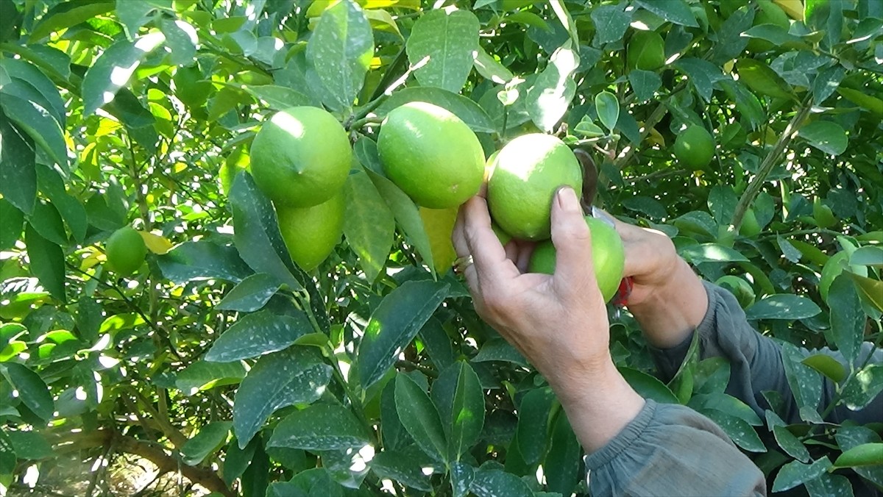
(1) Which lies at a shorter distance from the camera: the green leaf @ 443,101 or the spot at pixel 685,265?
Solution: The green leaf @ 443,101
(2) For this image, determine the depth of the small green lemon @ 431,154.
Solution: ~25.1 inches
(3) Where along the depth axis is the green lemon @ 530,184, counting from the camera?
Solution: ~26.5 inches
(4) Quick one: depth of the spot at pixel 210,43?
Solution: ~27.9 inches
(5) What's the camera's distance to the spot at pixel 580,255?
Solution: ~26.2 inches
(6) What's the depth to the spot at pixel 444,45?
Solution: ~27.3 inches
